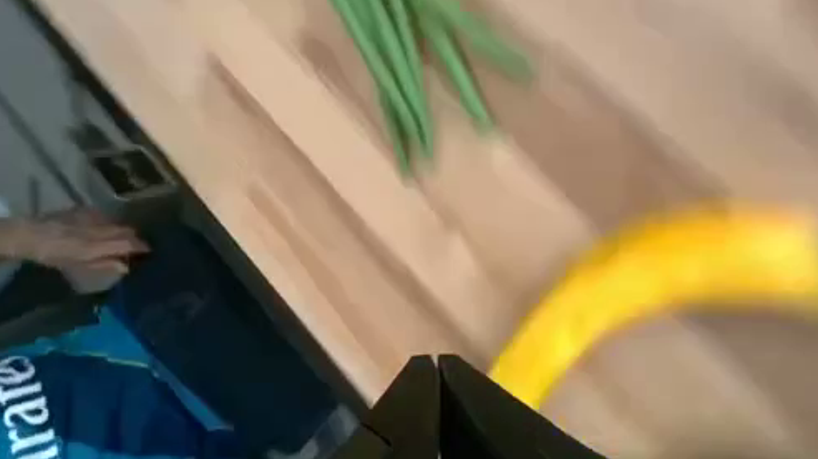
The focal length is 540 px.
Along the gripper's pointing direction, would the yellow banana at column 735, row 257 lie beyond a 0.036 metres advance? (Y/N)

Y

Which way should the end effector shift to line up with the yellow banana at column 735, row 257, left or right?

right

